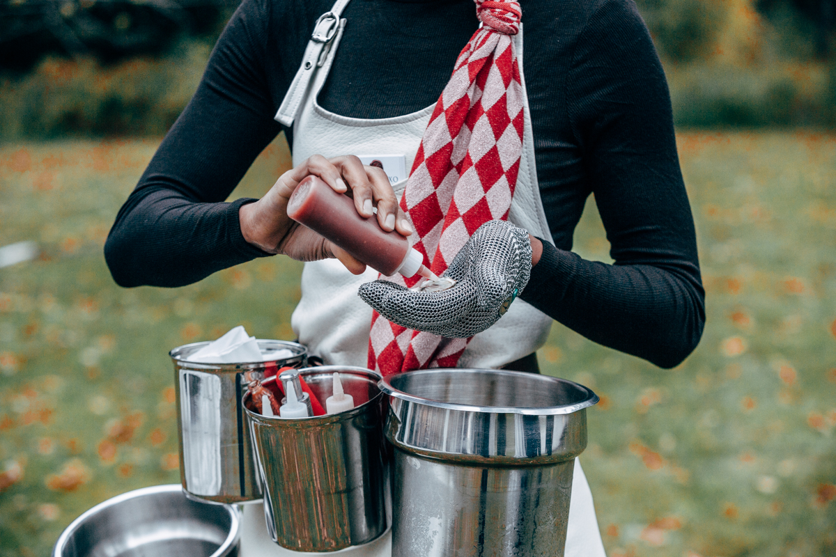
closest between the white paper napkin and the surface at <236, 143> ... the white paper napkin
farther one between the metal mesh glove @ <471, 289> and the surface at <595, 300> ... the surface at <595, 300>
the apron bib @ <336, 285> depth (from camera) ... 1199 millimetres
